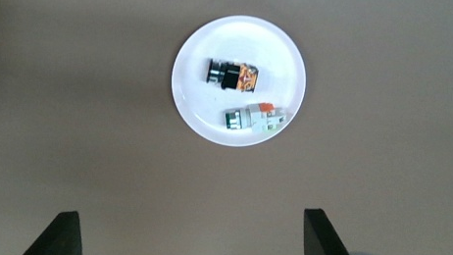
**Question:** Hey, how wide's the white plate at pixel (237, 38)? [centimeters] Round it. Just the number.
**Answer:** 19

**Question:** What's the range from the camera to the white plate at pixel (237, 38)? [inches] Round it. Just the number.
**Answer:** 21

